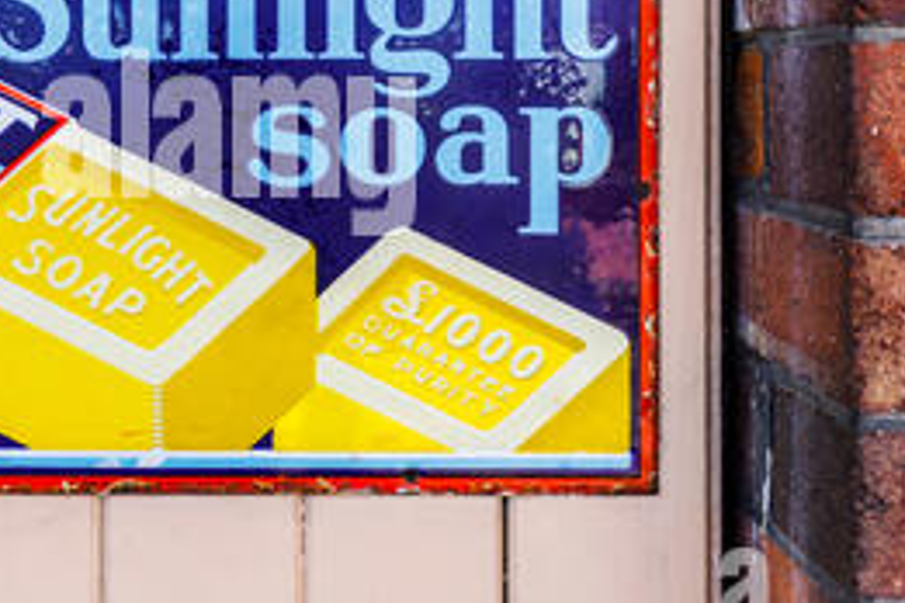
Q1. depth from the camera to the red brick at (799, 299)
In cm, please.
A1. That's 74.0 centimetres.

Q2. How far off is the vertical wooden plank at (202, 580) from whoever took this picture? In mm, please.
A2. Estimated at 816 millimetres.

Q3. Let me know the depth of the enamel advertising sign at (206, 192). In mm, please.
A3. Close to 804 millimetres.

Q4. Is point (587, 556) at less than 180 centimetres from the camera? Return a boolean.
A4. True

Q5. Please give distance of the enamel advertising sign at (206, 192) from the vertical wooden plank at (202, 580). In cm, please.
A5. Around 18.9 centimetres.

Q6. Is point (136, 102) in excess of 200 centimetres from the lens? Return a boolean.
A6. False

